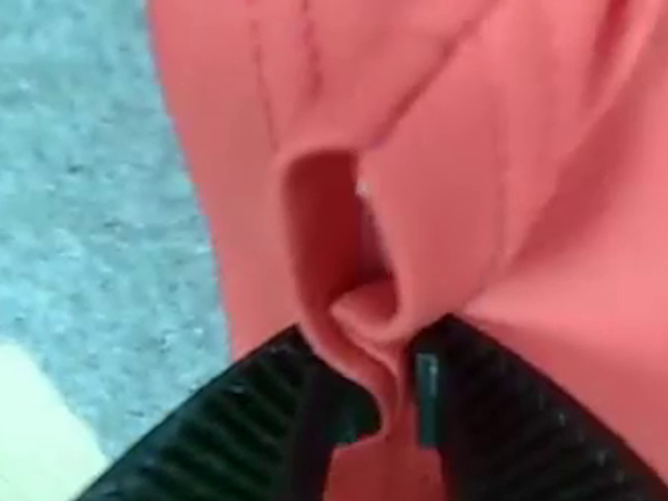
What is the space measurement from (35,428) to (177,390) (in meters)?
0.029

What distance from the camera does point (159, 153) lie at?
103 mm

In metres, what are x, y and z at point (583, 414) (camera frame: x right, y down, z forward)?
(0.028, 0.019, 0.104)

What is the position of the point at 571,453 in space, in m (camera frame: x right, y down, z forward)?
(0.026, 0.022, 0.099)

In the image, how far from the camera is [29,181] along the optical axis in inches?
4.27

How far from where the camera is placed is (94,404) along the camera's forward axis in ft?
0.415

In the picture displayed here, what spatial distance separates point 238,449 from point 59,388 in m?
0.036

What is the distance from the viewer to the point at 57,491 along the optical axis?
5.79 inches

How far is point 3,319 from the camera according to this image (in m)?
0.121

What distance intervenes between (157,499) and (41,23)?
4.9 centimetres

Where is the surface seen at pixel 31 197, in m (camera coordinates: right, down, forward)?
(-0.034, -0.006, 0.109)

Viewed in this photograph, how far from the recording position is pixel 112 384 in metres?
0.123

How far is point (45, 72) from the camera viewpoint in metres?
0.100

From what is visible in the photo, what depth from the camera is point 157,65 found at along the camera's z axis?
3.84 inches

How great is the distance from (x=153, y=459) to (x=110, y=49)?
0.043 metres

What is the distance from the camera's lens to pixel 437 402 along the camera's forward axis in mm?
113
